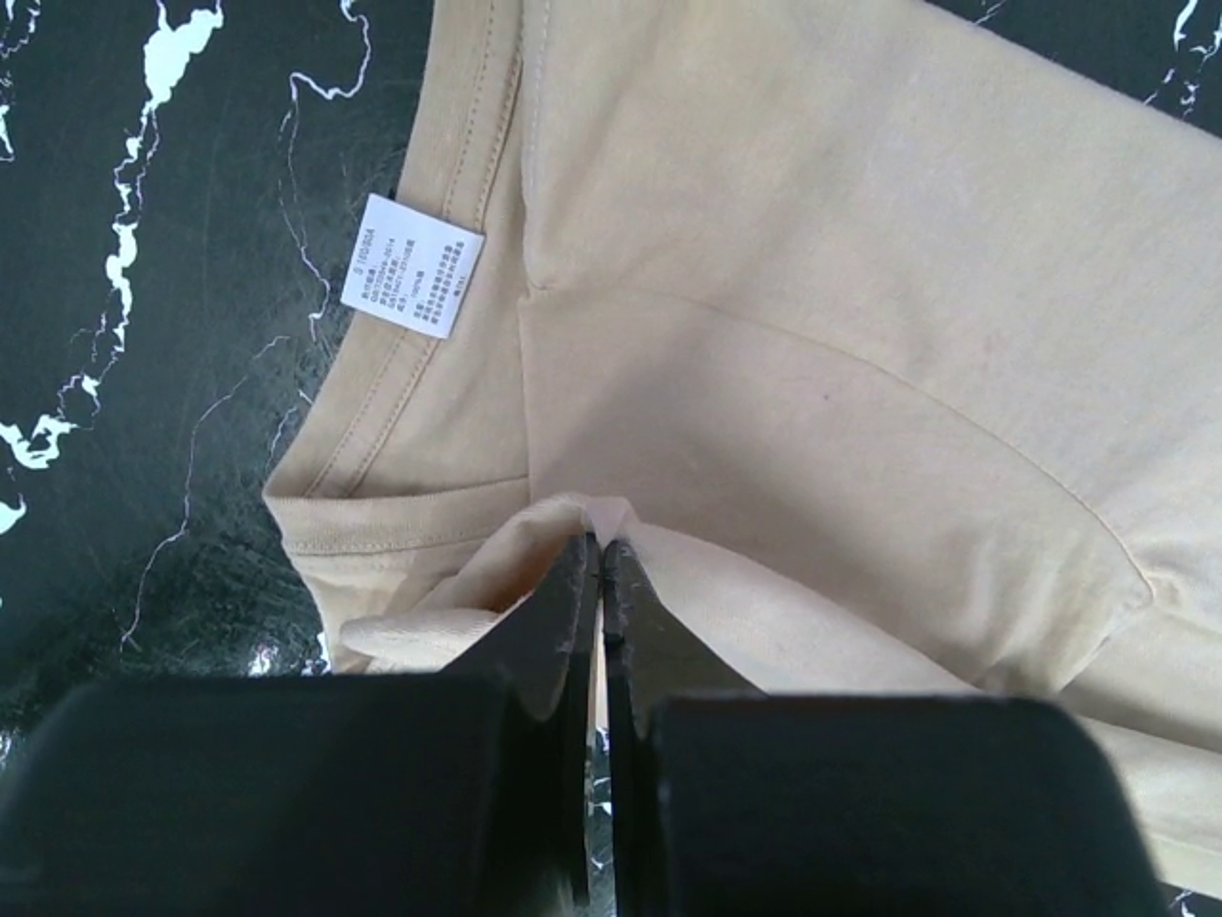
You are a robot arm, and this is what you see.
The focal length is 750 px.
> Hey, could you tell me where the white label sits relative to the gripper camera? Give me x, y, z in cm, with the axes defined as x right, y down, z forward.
[-5.3, -5.4, 19.7]
